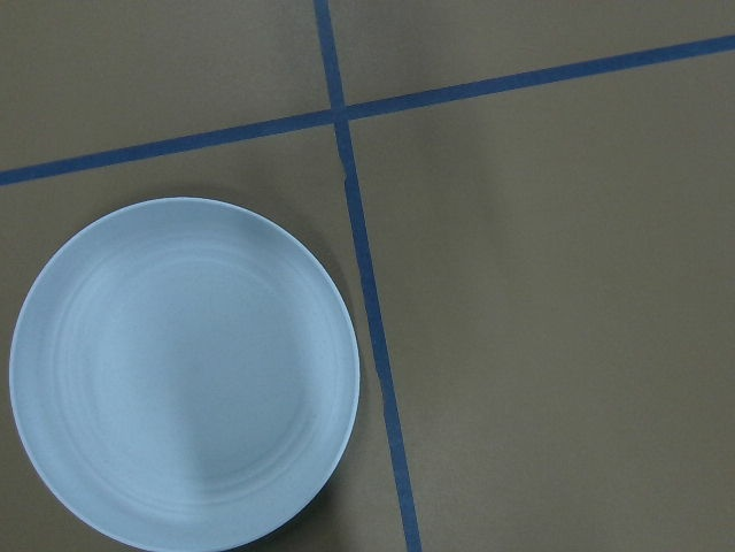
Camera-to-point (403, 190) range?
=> About 367 mm
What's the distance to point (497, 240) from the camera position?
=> About 364 mm
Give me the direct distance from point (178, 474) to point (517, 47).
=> About 374 mm
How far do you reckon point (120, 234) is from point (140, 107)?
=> About 93 mm
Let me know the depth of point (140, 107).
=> About 373 mm
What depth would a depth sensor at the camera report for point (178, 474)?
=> About 364 mm
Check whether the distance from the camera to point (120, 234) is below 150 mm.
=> No
